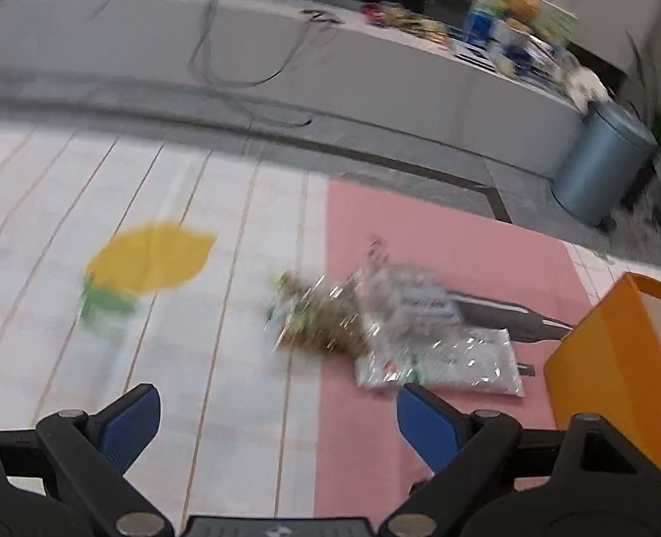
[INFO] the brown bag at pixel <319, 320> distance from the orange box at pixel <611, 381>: 0.21 m.
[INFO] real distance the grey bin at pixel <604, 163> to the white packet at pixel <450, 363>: 1.40 m.
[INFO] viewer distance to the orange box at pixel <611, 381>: 0.28 m.
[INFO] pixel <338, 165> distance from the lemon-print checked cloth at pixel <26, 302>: 1.10 m.
